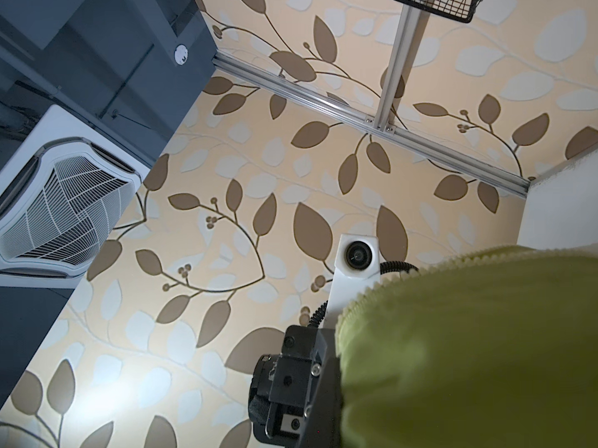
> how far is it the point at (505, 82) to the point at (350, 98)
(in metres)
0.38
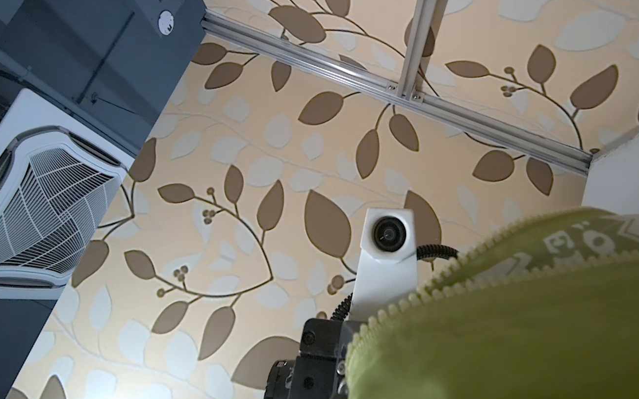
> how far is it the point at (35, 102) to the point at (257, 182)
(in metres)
1.58
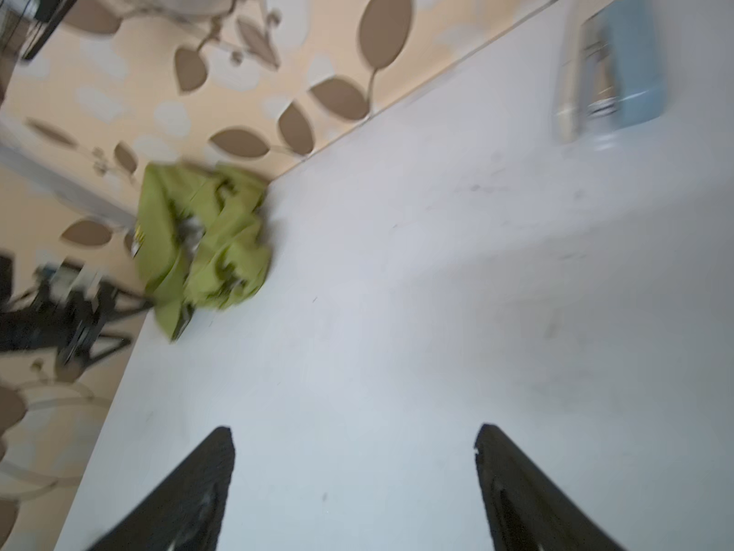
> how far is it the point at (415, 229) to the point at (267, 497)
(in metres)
0.30
